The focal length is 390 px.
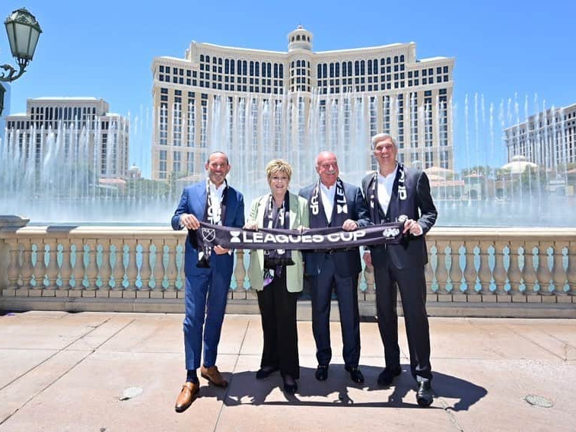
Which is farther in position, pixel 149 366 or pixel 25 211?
pixel 25 211

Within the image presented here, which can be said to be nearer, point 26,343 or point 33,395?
point 33,395

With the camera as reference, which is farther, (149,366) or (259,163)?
(259,163)

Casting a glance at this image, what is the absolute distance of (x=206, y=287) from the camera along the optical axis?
10.6 ft

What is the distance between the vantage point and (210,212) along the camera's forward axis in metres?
3.35

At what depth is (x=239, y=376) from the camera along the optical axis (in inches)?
134

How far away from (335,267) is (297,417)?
123 cm

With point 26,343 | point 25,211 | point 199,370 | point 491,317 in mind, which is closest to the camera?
point 199,370

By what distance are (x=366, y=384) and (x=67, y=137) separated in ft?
256

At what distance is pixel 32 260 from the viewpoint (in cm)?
561

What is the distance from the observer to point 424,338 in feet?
10.2

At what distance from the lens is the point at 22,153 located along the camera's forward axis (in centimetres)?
2865

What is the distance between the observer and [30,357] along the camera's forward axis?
3.79 meters

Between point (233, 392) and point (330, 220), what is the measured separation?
64.5 inches

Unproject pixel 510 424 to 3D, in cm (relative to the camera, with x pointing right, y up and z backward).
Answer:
(151, -141, -259)

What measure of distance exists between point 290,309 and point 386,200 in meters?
1.26

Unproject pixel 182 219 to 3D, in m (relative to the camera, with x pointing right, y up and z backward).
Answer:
(-0.86, -0.03, -3.16)

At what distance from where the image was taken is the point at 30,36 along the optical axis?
5724 millimetres

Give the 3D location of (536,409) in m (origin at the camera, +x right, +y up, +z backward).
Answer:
(1.81, -1.41, -2.77)

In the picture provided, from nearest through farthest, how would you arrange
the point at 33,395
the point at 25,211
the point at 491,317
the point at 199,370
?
the point at 33,395, the point at 199,370, the point at 491,317, the point at 25,211

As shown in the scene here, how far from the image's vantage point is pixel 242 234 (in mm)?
3220

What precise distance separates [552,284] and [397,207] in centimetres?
340

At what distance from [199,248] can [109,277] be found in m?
3.05
